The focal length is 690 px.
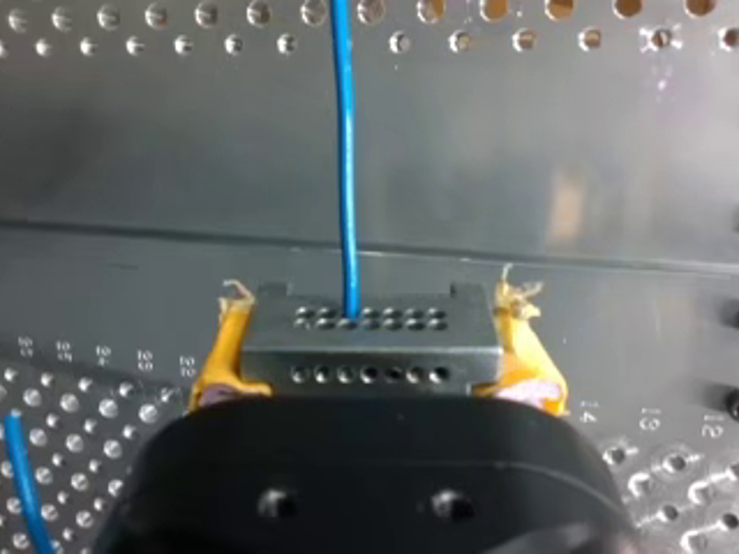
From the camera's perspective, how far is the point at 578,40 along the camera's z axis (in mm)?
216

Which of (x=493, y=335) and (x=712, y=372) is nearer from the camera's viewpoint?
(x=493, y=335)

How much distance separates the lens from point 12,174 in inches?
11.26

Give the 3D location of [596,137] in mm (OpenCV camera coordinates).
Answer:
(72, -44, 222)

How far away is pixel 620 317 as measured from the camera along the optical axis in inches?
9.23

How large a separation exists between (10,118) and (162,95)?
0.070 meters

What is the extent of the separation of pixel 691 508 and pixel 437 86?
17.3 cm

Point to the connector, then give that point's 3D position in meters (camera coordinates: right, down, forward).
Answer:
[366,335], at (-0.001, 0.010, 0.114)

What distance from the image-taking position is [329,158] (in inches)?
9.75

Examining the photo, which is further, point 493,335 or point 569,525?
point 493,335

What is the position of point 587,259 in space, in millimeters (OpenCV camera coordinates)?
(73, -6, 232)

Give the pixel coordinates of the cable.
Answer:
(345,148)

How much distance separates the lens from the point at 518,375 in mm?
112

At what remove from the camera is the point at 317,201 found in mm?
254

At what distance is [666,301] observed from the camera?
22.9 centimetres

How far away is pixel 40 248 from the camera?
0.959 ft

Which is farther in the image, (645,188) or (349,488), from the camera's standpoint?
(645,188)

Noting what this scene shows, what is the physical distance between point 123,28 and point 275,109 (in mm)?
65
